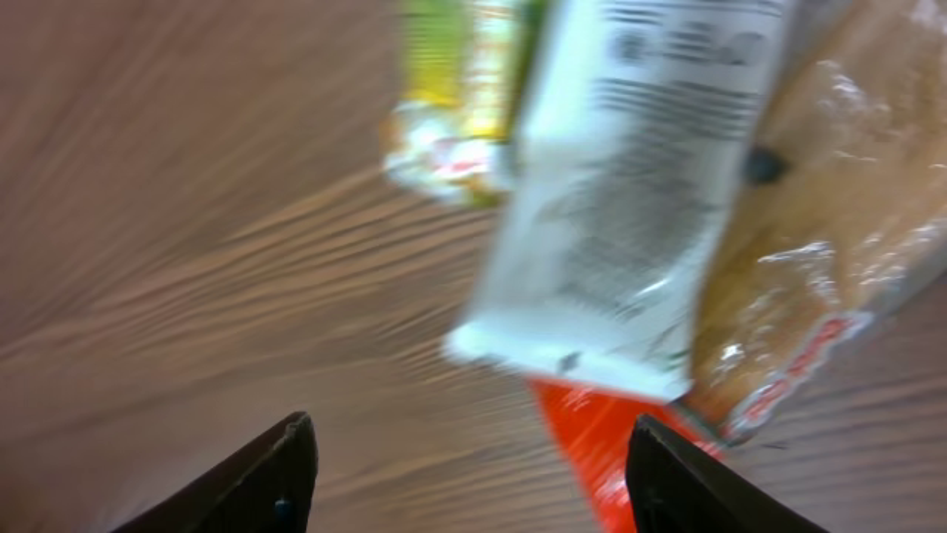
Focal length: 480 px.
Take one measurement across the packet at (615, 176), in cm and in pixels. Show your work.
Real span ≈ 5.8 cm
Edge pixels: (516, 149), (729, 208)
Span in the image = √((729 - 516)² + (208 - 149)²) = 221 px
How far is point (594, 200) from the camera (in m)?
0.13
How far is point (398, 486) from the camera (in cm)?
30.1
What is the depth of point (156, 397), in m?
0.33
